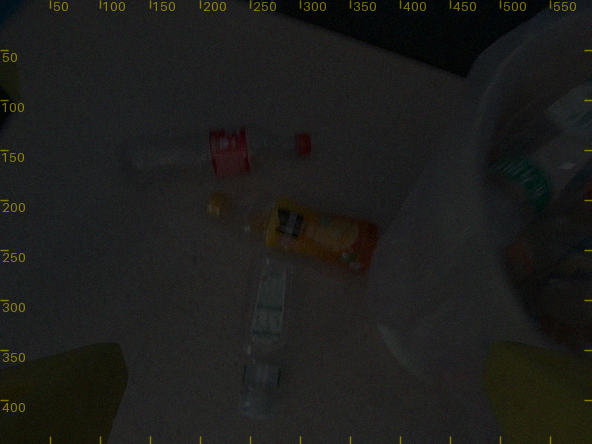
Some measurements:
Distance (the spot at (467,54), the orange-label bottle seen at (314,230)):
36.8 centimetres
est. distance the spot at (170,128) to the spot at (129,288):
23.0 centimetres
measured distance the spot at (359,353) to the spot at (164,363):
22.5 centimetres
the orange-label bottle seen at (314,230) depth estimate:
40.9 centimetres
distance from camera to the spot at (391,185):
49.6 centimetres
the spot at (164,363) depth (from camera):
41.2 centimetres
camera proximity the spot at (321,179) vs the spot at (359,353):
The spot at (359,353)
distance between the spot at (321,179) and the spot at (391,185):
9.7 centimetres
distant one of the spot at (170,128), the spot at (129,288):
The spot at (170,128)
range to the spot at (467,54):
52.9 centimetres
